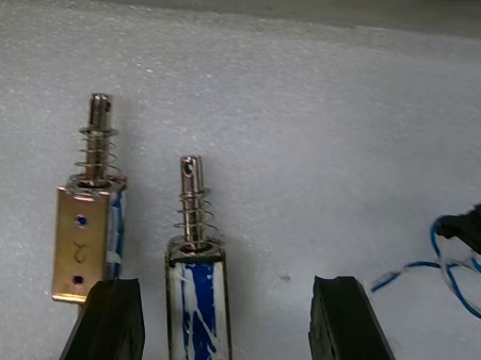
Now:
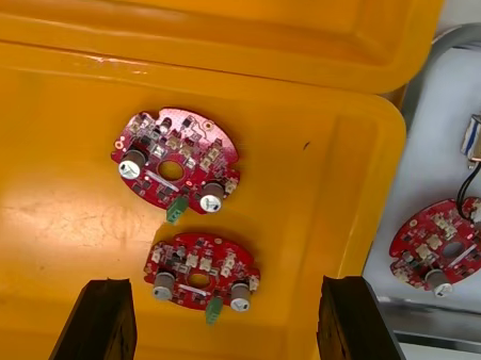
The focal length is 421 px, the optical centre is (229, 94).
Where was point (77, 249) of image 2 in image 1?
out of view
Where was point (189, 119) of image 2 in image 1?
out of view
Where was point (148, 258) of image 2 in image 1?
out of view
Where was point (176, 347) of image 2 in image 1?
out of view
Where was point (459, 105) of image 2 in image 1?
[53, 151]
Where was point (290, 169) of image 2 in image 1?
out of view
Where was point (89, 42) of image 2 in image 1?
out of view
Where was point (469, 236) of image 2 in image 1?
out of view
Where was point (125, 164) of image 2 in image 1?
out of view
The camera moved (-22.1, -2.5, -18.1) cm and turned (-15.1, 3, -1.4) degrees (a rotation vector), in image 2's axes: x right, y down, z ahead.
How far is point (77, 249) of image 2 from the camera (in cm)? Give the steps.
In image 1: out of view, so can't triangulate
Estimated depth ≈ 34.4 cm
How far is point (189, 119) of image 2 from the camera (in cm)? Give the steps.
In image 1: out of view, so can't triangulate
Estimated depth ≈ 29.0 cm
